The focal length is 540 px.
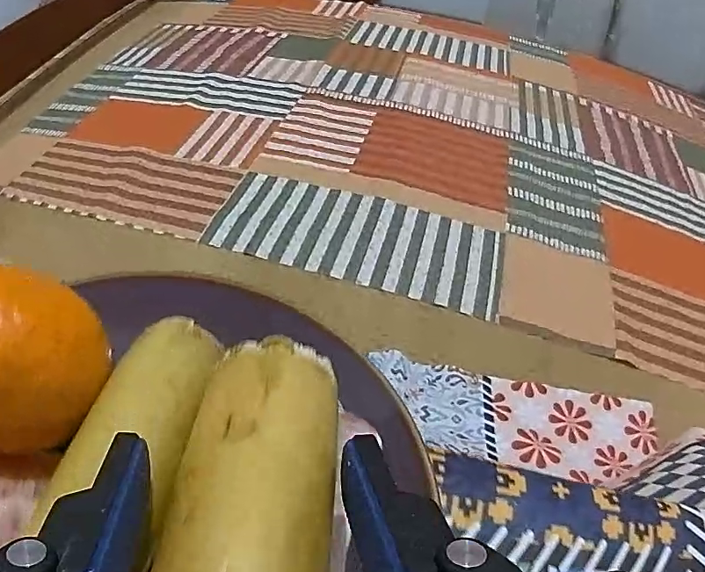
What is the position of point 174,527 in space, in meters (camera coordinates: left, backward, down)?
(0.035, -0.100, 0.050)

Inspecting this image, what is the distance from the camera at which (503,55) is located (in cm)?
92.5

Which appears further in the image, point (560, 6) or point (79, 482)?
point (560, 6)

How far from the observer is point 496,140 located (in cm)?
70.0

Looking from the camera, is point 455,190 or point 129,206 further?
point 455,190

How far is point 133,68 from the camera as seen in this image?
797mm

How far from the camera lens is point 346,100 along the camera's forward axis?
2.415 feet

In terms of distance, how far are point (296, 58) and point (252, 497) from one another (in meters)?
0.840

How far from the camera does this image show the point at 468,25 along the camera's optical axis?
1025 mm

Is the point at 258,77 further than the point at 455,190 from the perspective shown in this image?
Yes

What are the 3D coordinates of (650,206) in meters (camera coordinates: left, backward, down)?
(-0.405, -0.646, -0.108)

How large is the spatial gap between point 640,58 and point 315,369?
6.650ft

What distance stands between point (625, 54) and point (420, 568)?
205.3 centimetres

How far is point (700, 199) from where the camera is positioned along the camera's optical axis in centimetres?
68.2

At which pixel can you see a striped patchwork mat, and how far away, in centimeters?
[433, 177], 62.6 centimeters

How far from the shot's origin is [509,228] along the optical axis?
575 millimetres

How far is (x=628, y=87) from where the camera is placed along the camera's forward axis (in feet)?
3.039

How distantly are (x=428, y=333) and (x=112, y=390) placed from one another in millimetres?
353

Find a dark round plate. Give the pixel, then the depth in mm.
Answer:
(258, 300), 199 mm
